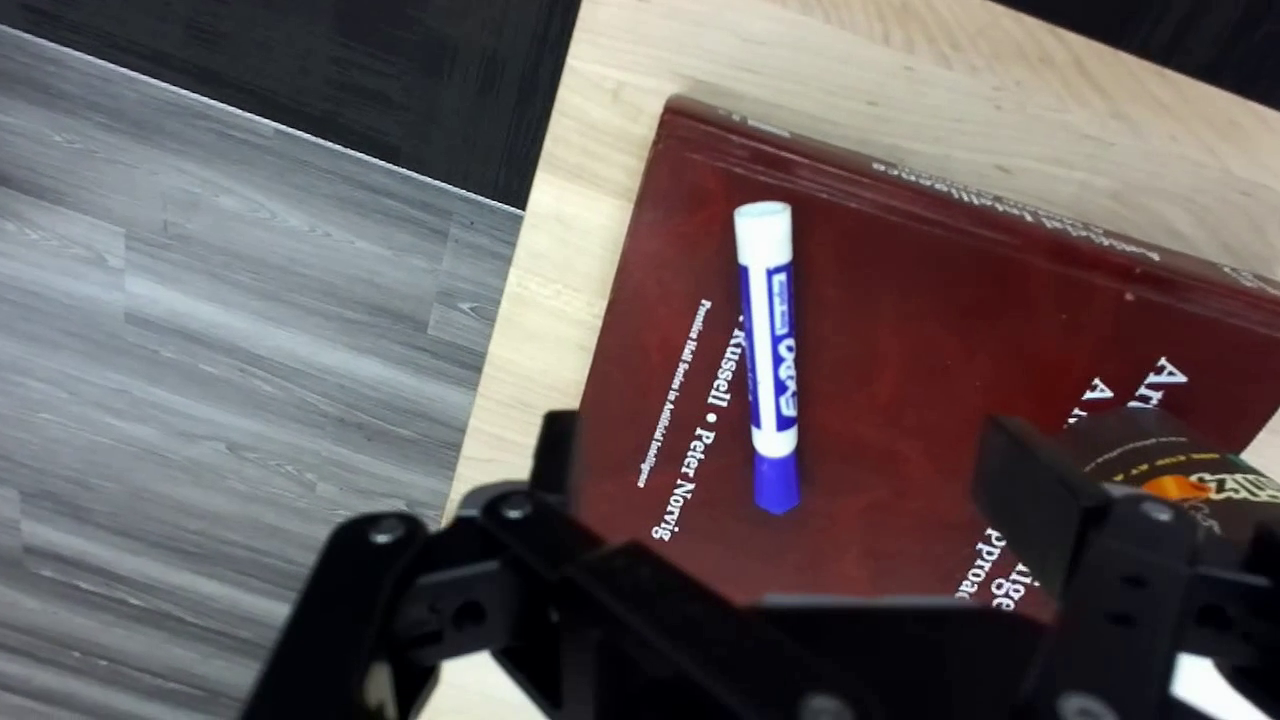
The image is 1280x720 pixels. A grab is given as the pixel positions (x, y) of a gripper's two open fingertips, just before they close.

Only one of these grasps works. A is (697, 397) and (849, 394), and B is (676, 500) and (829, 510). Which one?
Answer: A

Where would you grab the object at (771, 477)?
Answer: [[716, 367], [823, 361]]

